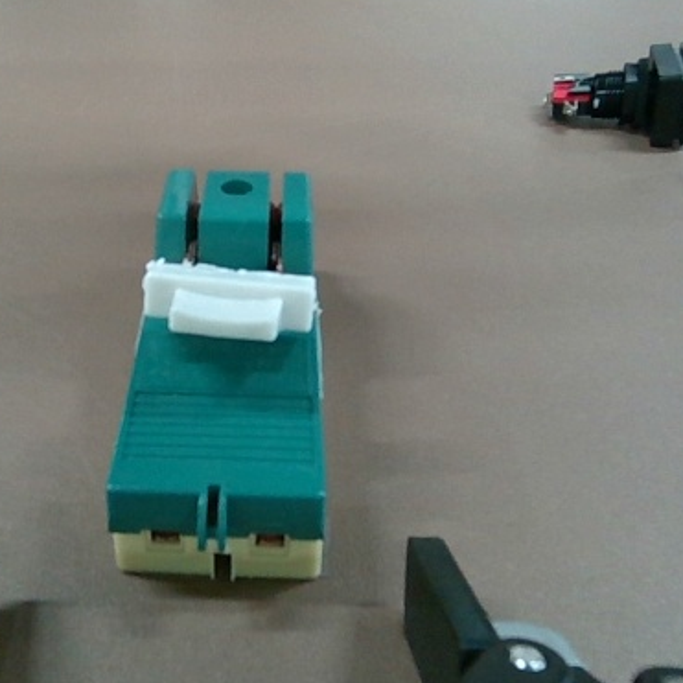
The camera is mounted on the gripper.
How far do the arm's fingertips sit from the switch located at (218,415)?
The fingertips are 4.3 centimeters from the switch located at (218,415).
